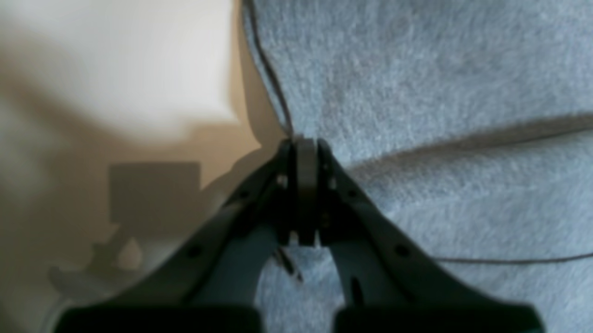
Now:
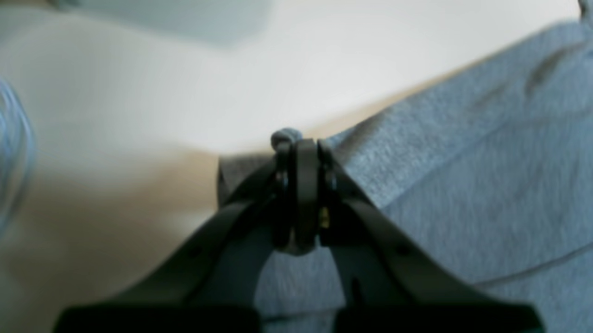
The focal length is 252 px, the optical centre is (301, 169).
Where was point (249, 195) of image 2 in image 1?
on the gripper
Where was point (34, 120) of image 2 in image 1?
out of view
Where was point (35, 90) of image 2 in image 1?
out of view
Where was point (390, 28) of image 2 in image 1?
out of view
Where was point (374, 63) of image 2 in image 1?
out of view
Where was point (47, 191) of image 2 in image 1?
out of view
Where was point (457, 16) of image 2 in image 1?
out of view
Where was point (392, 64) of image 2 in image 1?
out of view
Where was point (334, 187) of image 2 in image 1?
on the gripper
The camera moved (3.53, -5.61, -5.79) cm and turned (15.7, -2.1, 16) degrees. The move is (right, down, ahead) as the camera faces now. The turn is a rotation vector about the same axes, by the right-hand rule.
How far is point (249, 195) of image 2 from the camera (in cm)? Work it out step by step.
In image 1: it moves with the camera, so can't triangulate
Depth by eye ≈ 8.8 cm
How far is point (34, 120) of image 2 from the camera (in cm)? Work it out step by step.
In image 1: out of view, so can't triangulate
Depth by eye ≈ 20.6 cm
